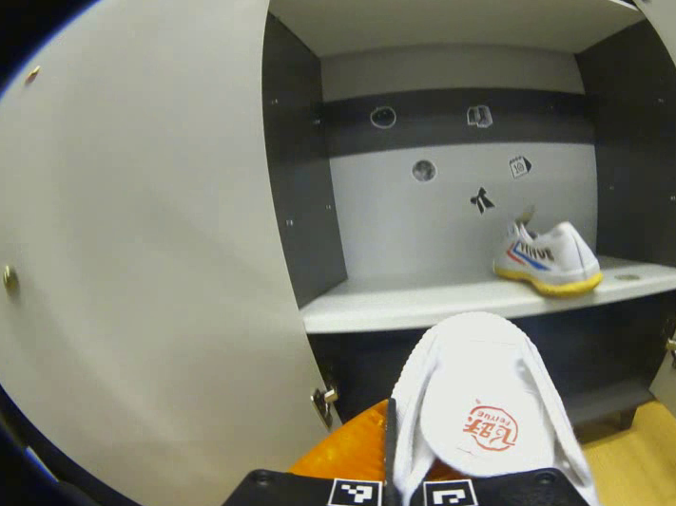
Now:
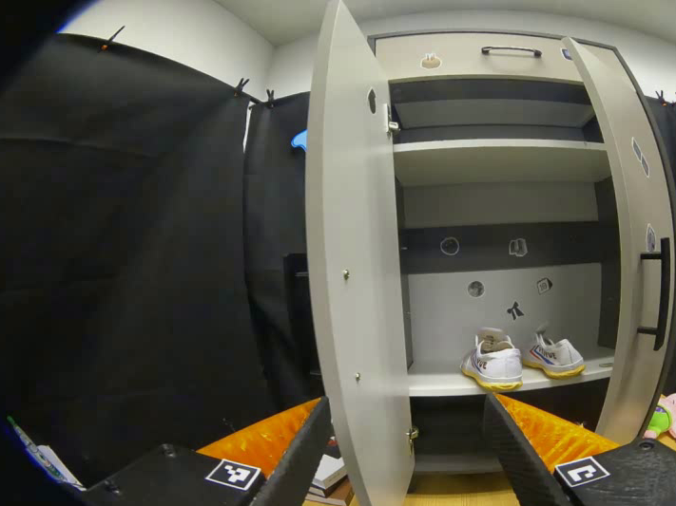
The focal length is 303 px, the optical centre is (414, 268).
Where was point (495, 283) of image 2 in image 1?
[451, 162]
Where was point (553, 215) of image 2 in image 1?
[526, 79]
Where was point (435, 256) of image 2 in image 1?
[364, 131]
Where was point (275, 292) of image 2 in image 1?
hidden
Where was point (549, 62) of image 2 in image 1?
out of view
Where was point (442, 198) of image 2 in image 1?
[371, 65]
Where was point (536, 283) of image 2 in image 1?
[509, 163]
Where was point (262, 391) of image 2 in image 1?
hidden
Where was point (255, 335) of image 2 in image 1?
hidden
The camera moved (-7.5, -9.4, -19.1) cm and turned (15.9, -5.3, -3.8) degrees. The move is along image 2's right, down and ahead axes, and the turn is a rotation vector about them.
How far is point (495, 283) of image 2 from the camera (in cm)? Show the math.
Match in image 1: (451, 162)
Lens distortion: too large to triangulate
Depth ~ 68.7 cm
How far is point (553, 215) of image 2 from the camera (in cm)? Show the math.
Match in image 1: (526, 79)
Lens distortion: too large to triangulate
Depth ~ 66.3 cm
